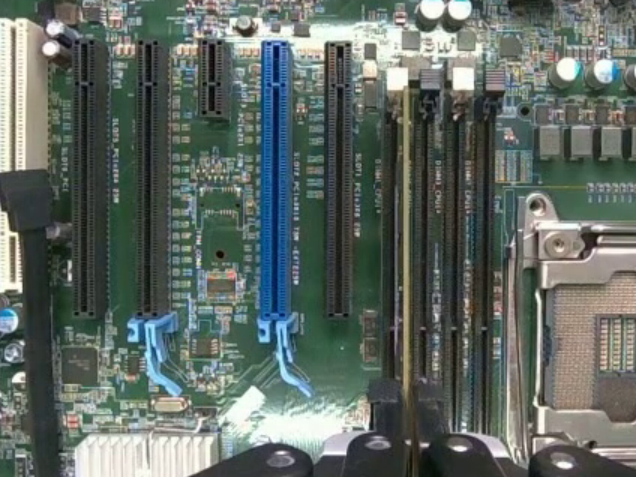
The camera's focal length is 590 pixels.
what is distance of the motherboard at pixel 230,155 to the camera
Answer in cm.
The motherboard at pixel 230,155 sits about 20.0 cm away.

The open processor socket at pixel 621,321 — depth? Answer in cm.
That's 19.4 cm.

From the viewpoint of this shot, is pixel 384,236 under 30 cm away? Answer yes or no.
yes

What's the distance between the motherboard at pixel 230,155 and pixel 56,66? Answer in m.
roughly 0.065 m

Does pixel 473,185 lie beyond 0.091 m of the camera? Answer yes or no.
yes

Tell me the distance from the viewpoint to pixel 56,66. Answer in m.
0.200 m, roughly.

